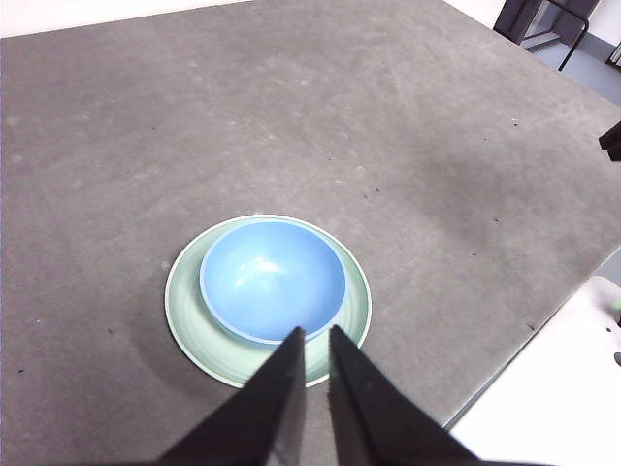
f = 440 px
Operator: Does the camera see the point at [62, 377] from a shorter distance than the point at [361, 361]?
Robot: no
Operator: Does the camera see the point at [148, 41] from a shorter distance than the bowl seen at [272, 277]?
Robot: no
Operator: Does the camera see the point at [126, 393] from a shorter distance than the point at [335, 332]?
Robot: no
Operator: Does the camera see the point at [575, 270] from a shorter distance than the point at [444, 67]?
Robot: yes
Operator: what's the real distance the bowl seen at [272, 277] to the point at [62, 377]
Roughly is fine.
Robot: approximately 0.20 metres
